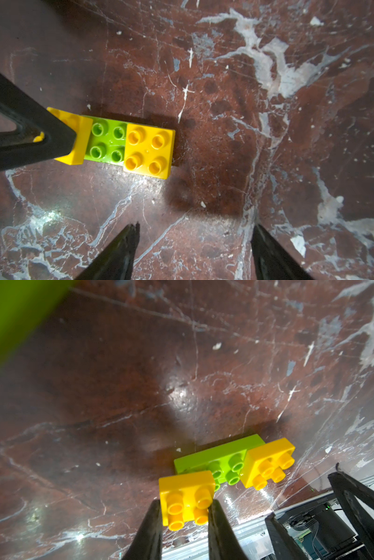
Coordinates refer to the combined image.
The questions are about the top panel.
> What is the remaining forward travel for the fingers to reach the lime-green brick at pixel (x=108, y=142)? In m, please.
The lime-green brick at pixel (x=108, y=142): 0.038 m.
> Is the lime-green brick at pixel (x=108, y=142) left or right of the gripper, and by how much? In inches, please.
2.5 in to the left or so.
